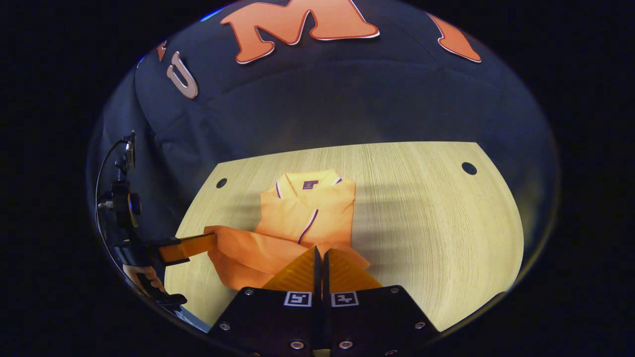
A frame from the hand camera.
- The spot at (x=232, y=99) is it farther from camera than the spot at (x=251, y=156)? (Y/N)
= N.
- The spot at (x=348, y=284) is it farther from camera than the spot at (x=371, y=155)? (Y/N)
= N.
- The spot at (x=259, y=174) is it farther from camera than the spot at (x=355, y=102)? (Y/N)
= Y.
